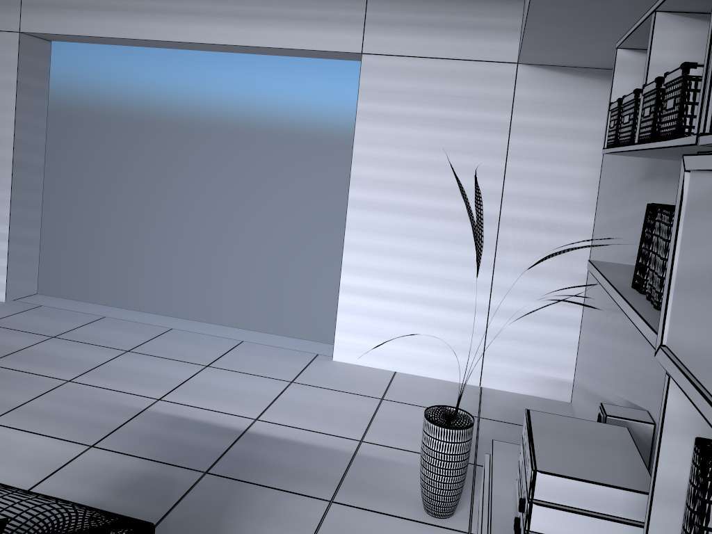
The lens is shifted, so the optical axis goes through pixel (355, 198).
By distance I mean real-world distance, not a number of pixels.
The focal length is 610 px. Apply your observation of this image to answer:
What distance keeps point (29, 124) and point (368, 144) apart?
9.68 feet

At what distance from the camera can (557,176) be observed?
4.05 m

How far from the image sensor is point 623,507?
5.34ft

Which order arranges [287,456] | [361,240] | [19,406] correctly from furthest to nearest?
[361,240], [19,406], [287,456]

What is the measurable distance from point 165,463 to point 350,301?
6.03 feet

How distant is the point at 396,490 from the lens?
284cm

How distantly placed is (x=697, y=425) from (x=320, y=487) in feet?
6.60

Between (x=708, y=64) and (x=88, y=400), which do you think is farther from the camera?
(x=88, y=400)

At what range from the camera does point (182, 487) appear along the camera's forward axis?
2698 mm

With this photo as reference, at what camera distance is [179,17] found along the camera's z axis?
4606 millimetres

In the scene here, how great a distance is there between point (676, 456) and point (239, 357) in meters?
3.54

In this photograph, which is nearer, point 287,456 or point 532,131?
point 287,456

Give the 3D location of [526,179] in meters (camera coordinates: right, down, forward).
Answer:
(1.14, -0.13, 4.10)

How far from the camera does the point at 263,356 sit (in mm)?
4428

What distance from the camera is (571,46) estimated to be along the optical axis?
334 cm

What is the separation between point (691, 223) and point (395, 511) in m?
2.09

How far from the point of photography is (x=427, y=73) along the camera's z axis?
421cm

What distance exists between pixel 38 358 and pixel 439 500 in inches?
110

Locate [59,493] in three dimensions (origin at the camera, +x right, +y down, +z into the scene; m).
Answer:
(-1.24, 1.23, 2.57)

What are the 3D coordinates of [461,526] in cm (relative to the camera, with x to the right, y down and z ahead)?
(45, 139, 261)

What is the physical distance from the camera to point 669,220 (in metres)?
1.52

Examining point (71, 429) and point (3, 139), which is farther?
point (3, 139)

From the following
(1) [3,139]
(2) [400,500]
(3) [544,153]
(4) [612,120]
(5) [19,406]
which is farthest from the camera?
(1) [3,139]
